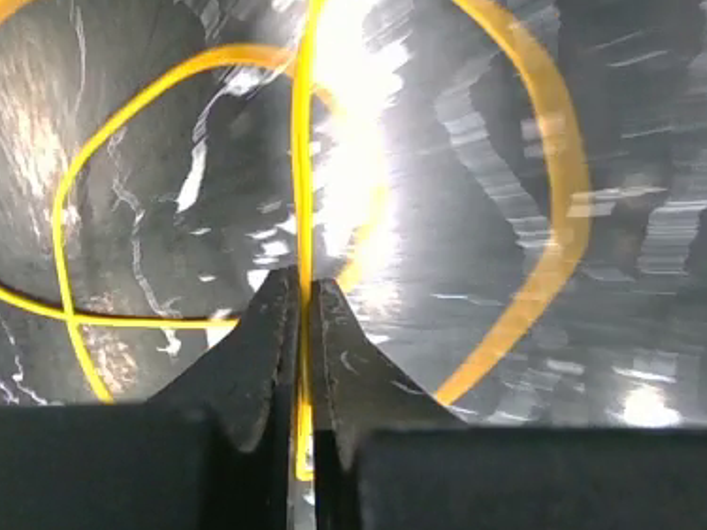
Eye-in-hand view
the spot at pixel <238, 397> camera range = 8.5 centimeters
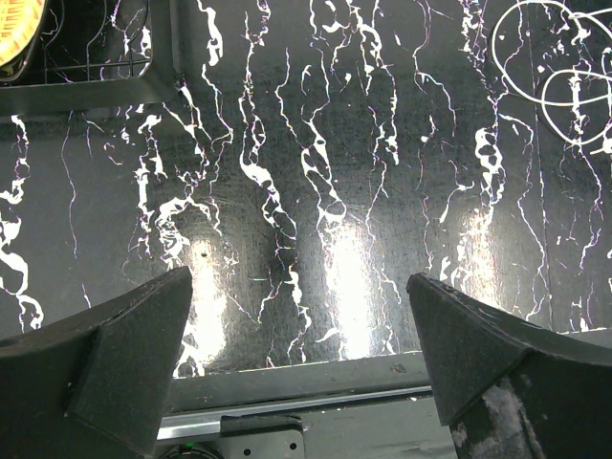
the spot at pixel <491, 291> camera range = 35.0 centimeters
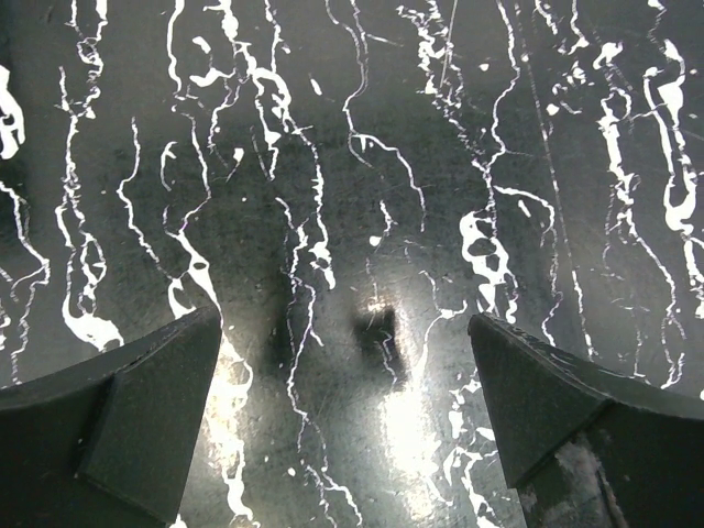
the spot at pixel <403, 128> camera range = 25.0 centimeters
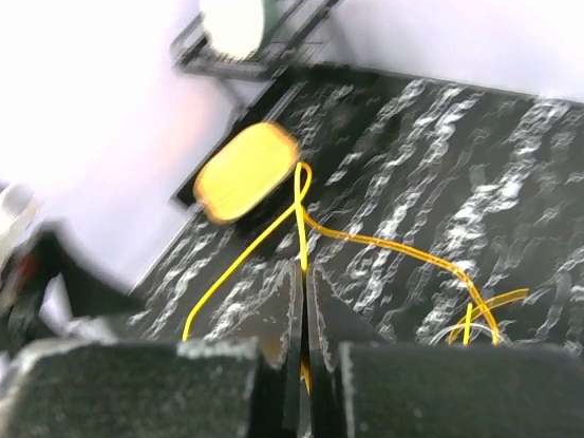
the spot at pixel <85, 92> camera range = 70.5 centimeters
